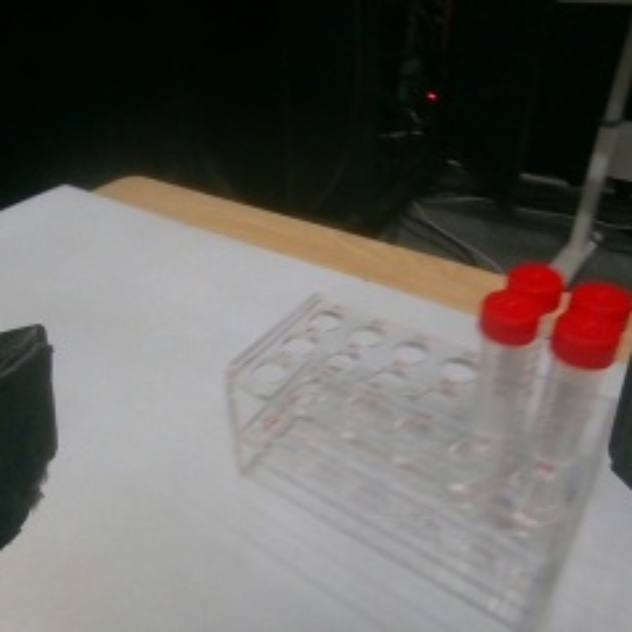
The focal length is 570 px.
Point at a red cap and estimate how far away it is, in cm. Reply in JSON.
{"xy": [512, 312], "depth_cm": 20.1}
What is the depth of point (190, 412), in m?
0.349
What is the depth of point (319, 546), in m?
0.270
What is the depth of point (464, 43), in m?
1.852
